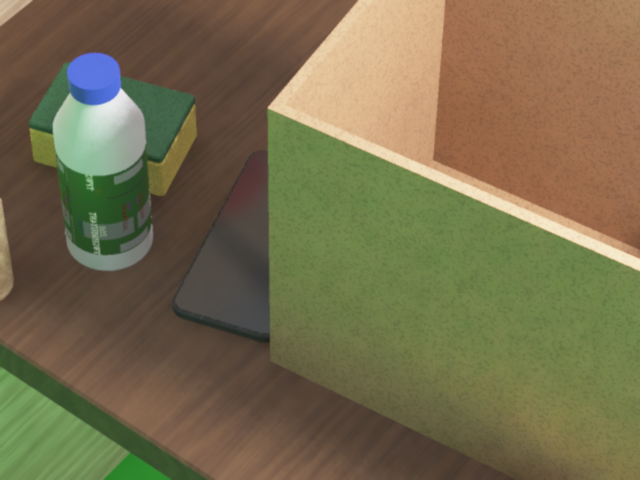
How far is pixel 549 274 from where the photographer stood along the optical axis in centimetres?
108.5

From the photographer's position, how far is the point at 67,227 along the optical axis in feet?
4.320

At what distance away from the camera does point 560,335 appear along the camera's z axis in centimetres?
111.5

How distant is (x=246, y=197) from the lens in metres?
1.357

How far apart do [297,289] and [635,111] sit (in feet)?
0.753

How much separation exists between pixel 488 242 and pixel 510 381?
0.351 ft

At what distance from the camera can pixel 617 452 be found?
115.9 cm

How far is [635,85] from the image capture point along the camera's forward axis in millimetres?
1243

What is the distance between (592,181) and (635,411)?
232 millimetres

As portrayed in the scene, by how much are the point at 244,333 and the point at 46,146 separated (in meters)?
0.192

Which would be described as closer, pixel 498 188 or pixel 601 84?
pixel 601 84

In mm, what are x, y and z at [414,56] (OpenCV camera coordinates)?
(57, -110, 1271)

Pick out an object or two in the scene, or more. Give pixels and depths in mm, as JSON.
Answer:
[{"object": "bottle", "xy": [102, 167], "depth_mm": 1255}]

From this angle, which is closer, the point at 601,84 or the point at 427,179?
the point at 427,179

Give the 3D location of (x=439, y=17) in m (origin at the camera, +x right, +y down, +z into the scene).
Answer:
(0.072, -0.135, 1.282)

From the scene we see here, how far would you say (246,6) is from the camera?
1484 mm

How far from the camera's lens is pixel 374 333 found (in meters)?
1.205

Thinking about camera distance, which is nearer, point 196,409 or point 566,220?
point 196,409
